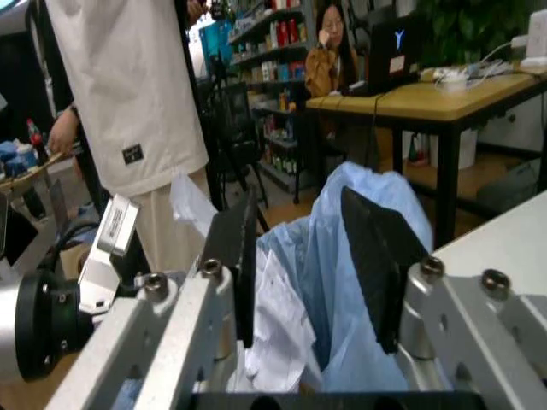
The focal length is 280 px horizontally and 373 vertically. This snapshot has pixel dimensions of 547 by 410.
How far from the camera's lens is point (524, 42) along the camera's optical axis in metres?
1.22

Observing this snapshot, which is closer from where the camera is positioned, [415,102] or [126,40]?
[126,40]

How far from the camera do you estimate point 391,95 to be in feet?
4.46

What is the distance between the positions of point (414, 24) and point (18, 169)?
8.374ft

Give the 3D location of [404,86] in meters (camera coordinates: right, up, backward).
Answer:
(0.701, 0.477, -1.448)

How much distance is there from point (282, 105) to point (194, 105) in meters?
2.01

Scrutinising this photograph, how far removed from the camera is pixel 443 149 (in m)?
0.99

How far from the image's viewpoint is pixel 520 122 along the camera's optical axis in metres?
2.21

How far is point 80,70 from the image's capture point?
24.80 inches

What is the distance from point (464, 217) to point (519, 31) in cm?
118.8

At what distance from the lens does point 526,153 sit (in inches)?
87.21

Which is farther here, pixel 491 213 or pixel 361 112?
pixel 491 213

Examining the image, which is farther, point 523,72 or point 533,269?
point 523,72

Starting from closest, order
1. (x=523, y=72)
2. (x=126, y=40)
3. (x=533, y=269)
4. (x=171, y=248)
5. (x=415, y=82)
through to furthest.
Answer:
(x=533, y=269) → (x=126, y=40) → (x=171, y=248) → (x=523, y=72) → (x=415, y=82)

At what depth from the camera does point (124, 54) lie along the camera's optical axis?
2.085 feet

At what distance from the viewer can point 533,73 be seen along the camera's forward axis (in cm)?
108.6

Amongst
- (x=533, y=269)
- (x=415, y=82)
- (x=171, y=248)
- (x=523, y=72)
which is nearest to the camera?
(x=533, y=269)

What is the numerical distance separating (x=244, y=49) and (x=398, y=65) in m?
2.49

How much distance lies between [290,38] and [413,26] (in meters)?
1.32

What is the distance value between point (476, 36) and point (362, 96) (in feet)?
3.67

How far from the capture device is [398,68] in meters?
1.44

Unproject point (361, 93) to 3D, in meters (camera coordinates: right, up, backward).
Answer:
(0.482, 0.455, -1.469)

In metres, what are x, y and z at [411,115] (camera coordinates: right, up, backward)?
(0.544, 0.268, -1.070)
